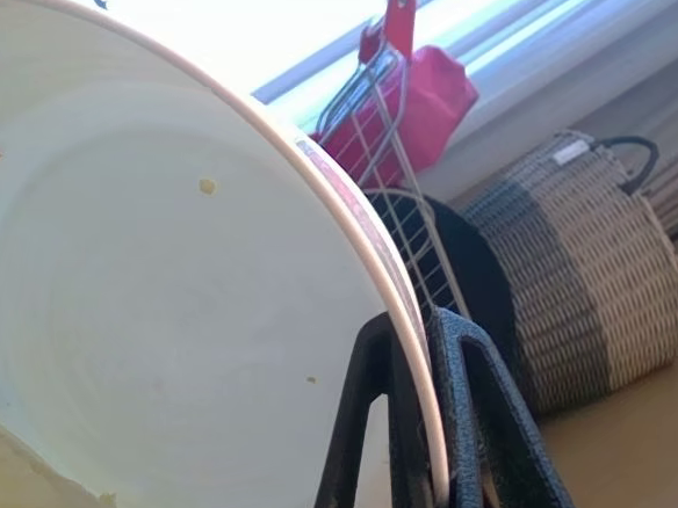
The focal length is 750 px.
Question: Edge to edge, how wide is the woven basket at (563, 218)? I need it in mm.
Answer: 237 millimetres

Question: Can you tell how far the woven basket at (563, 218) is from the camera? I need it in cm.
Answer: 110.4 centimetres

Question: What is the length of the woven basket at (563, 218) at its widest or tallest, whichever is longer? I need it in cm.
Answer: 39.6 centimetres

